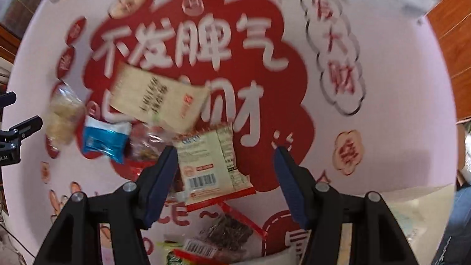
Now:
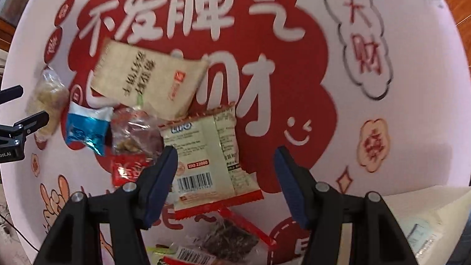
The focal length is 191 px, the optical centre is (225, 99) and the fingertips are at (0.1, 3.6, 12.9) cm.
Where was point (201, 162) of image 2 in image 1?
[207, 166]
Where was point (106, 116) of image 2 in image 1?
[125, 130]
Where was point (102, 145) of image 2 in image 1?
[121, 154]
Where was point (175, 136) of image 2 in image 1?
[186, 146]
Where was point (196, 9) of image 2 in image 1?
[200, 42]
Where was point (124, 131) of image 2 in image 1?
[143, 142]
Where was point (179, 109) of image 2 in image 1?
[189, 125]
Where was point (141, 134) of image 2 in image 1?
[158, 145]
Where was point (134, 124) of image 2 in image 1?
[152, 136]
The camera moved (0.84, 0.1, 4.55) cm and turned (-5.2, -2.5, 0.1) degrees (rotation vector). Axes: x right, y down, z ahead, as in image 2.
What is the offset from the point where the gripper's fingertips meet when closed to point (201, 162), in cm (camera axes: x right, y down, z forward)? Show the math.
Match in image 1: (207, 166)
Lens distortion: small
With the camera's turn undone = (207, 166) rotated by (5.2, 2.5, -0.1) degrees = (216, 147)
Parallax in x = 216 - 201 = 15 px
Pixels from centre = 216 - 225 = -9 px
Depth = (focal length · move right - pixels from centre · move ahead) / parallax = (191 · 0.84 - (-9) · 4.55) / 15 = (160.44 - (-40.95)) / 15 = 201.39 / 15 = 13.4 cm
Right of the camera ≈ -1.8 cm
Down from the camera ≈ 4.7 cm
From the fingertips = (right, down, depth) - fingertips = (-1.8, 4.7, 13.4) - (0.1, 3.6, 12.9) = (-1.9, 1.1, 0.5) cm
Would closing now pinch that exact spot? maybe
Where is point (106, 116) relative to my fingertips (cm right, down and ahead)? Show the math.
Match in image 1: (125, 130)
Lens distortion: too large to triangulate
Depth by eye ≈ 16.5 cm
Right of the camera ≈ -11.9 cm
Down from the camera ≈ 1.7 cm
From the fingertips = (right, down, depth) - fingertips = (-11.9, 1.7, 16.5) - (0.1, 3.6, 12.9) = (-12.0, -1.9, 3.6) cm
Would closing now pinch that exact spot? no
